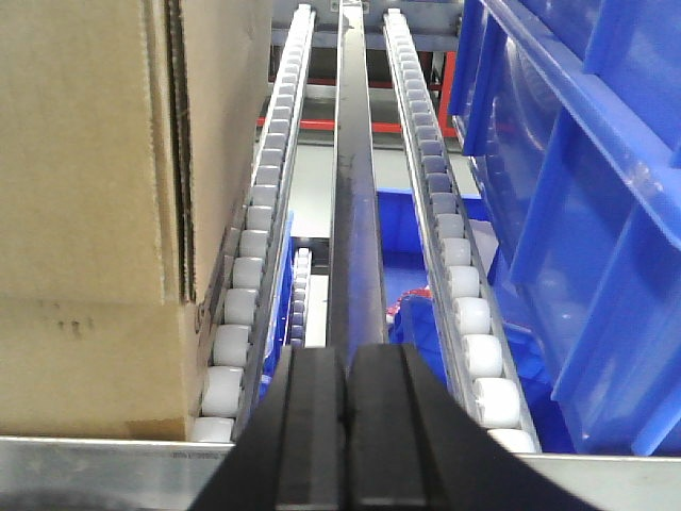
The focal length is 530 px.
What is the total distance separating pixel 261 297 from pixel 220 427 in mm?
119

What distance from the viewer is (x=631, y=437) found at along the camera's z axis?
0.865ft

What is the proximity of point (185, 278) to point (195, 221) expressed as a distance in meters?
0.024

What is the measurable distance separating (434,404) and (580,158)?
0.844 ft

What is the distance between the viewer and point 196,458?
257 millimetres

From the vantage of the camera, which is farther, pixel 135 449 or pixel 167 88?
pixel 135 449

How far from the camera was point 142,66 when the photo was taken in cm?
15.6

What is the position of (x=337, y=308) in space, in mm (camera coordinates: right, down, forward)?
(-2, 49, 357)

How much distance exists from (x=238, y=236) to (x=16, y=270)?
262 millimetres

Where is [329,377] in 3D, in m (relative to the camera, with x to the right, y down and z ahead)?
(-0.002, 0.026, 0.098)

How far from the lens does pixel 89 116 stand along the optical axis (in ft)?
0.525

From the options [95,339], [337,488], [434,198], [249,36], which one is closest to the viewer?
[337,488]

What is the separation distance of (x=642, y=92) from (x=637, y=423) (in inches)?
6.22

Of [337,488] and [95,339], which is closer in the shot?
[337,488]

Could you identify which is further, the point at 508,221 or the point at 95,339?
the point at 508,221

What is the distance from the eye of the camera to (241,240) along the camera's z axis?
17.72 inches

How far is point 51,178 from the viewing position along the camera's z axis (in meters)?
0.169

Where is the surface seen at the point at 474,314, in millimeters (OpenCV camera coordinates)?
(95, 56, 374)

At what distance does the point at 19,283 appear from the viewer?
0.634ft

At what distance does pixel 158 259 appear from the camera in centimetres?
18.8

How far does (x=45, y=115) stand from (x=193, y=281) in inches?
3.45

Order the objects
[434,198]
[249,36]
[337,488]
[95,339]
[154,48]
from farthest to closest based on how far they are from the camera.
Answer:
[434,198], [249,36], [95,339], [154,48], [337,488]

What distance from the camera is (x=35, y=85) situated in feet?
0.511
